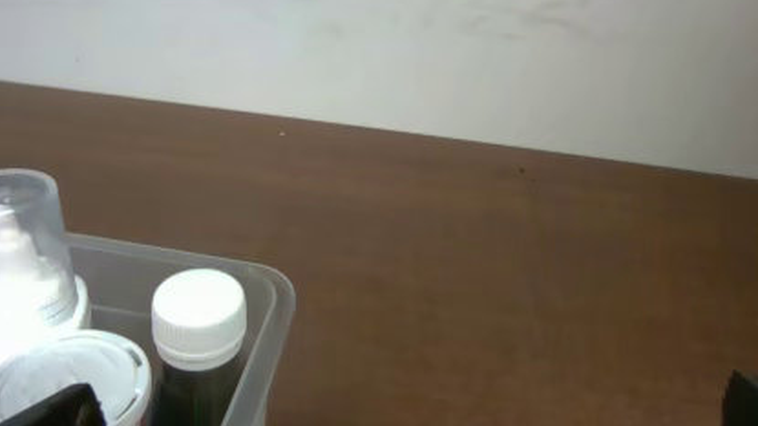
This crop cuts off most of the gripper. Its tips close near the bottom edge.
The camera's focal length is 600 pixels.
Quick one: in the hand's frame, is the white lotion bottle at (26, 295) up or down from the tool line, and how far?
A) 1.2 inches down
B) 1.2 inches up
A
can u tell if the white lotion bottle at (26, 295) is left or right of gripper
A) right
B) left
B
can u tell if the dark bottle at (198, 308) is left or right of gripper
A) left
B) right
A
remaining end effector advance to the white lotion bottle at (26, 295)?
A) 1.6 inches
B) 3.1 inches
B
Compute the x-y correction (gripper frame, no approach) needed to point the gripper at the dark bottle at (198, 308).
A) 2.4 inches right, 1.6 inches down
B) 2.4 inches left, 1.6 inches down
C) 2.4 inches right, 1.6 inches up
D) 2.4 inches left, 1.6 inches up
B
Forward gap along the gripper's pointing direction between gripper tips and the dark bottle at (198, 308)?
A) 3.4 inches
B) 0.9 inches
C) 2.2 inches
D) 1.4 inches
A
